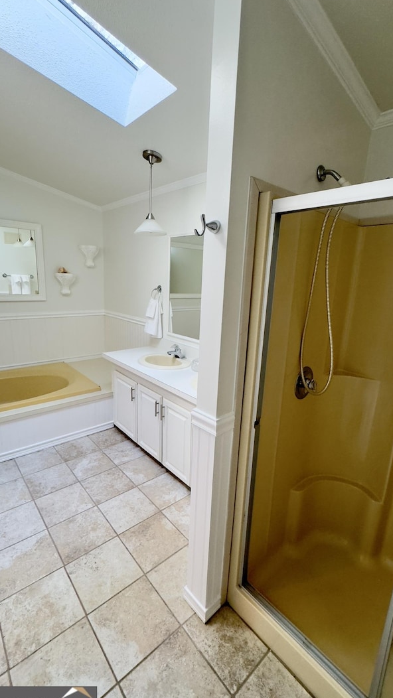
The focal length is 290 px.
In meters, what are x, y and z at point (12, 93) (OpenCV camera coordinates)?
(-1.07, -1.49, 1.65)

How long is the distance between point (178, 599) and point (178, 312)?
1.92 metres

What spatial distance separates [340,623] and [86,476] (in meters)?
1.75

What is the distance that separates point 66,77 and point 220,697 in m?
2.89

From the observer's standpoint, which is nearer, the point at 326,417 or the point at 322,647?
the point at 322,647

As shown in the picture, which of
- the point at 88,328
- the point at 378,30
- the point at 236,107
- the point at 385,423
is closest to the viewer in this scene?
the point at 236,107

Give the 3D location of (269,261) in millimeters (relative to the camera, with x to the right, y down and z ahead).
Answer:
(274, -327, 1067)

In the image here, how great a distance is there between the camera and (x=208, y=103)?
149cm

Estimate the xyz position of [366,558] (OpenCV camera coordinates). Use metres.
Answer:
(0.93, 1.14, 1.58)

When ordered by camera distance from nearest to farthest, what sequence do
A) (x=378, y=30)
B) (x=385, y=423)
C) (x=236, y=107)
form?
(x=236, y=107) → (x=378, y=30) → (x=385, y=423)

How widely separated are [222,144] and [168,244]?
160 centimetres

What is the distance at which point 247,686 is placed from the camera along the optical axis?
1.08m

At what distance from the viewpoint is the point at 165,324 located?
2.65 m

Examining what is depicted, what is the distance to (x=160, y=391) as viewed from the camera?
208cm

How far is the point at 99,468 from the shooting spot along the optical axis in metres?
2.28

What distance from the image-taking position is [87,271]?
3424mm

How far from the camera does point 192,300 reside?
7.89ft

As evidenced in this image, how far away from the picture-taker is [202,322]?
110 cm

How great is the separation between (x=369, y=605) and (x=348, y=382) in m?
1.06

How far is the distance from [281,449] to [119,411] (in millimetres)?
1679

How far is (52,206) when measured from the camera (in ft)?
9.95

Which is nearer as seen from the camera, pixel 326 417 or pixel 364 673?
pixel 364 673

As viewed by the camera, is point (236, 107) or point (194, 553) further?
point (194, 553)
